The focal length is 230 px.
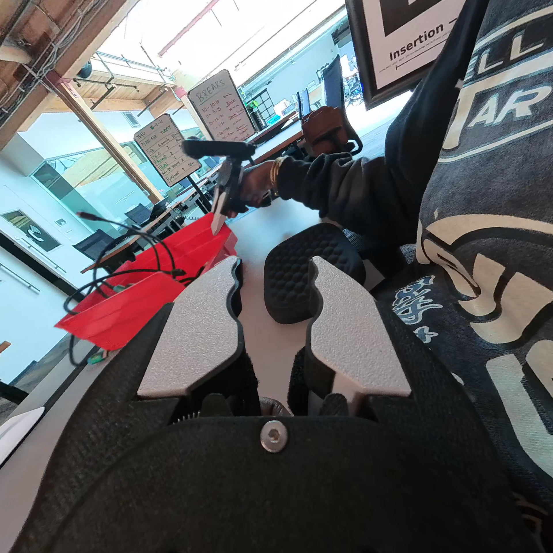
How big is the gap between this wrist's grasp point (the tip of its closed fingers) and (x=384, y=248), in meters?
0.231

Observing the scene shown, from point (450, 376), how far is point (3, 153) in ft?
22.289

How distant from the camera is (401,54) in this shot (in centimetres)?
39.2

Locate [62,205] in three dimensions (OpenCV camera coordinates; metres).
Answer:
(-4.396, -1.454, 4.769)

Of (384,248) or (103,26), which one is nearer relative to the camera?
(384,248)

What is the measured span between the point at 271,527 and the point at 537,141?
16.3cm

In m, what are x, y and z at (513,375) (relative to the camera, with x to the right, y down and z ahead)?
(0.113, 0.047, 0.110)

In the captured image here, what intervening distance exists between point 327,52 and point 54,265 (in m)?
6.848

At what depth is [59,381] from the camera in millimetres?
485

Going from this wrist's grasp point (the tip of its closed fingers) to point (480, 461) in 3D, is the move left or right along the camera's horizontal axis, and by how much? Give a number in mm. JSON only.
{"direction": "right", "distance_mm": 43}

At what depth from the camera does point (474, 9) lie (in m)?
0.173

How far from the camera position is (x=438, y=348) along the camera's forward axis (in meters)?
0.143

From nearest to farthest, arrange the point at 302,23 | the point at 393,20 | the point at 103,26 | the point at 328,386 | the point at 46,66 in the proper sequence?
the point at 328,386 < the point at 393,20 < the point at 103,26 < the point at 46,66 < the point at 302,23

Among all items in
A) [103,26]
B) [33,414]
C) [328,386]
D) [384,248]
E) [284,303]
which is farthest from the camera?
[103,26]

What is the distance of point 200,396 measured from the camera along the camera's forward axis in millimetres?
64

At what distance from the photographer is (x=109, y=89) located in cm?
484.5

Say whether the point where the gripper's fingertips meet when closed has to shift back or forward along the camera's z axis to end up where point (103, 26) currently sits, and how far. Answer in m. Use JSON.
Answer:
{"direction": "forward", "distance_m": 2.942}

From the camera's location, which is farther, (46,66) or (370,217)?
(46,66)

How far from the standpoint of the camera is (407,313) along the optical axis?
0.592ft

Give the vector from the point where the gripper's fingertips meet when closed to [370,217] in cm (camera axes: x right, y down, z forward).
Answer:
(13.0, -7.2, 17.7)

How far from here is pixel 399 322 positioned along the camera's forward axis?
0.272ft

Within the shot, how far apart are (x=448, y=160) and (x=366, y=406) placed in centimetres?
17.5

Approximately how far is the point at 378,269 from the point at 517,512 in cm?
25.7

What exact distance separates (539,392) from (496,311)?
1.72 inches

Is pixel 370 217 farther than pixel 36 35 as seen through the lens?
No

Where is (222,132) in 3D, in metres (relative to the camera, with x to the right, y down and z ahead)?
(-0.311, -0.836, 1.345)

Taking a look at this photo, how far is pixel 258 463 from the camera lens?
0.149 ft
